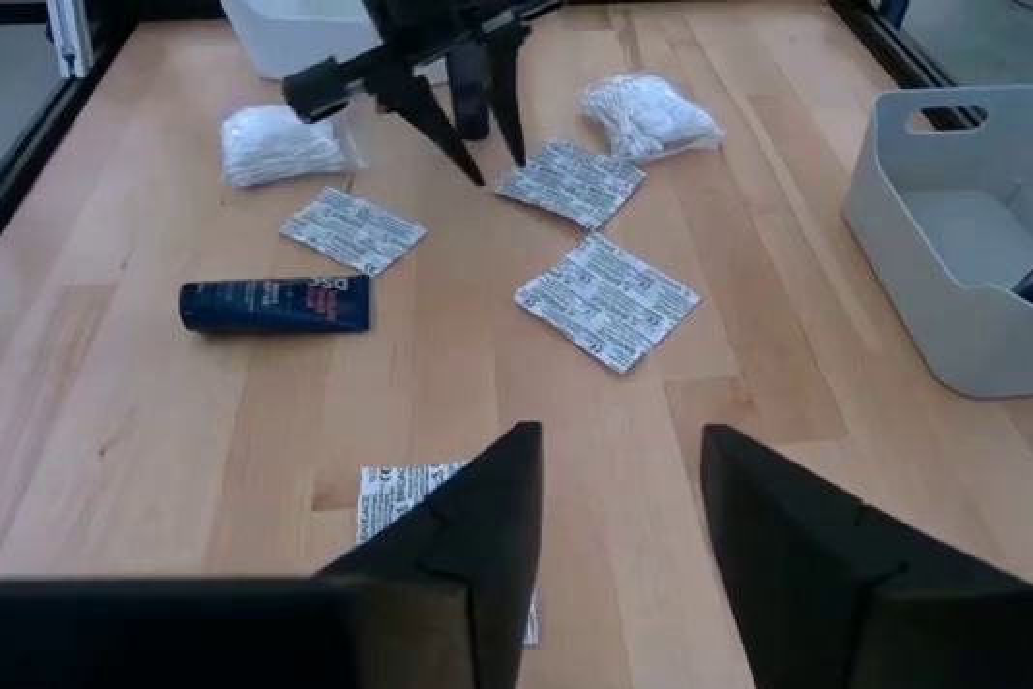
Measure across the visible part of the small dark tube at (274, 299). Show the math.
Actual size: about 3.2 cm
Opposite edges: (274, 280), (275, 332)
Size in pixels = sqrt((275 - 274)^2 + (332 - 280)^2) = 52 px
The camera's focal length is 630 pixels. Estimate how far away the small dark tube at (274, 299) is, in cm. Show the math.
Depth = focal length * actual size / size in pixels = 630 * 3.2 / 52 = 38.8 cm
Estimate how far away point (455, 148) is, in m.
0.376
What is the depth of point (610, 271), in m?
0.411
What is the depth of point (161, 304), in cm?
38.8
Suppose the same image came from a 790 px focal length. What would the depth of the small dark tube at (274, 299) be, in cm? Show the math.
Depth = focal length * actual size / size in pixels = 790 * 3.2 / 52 = 48.6 cm
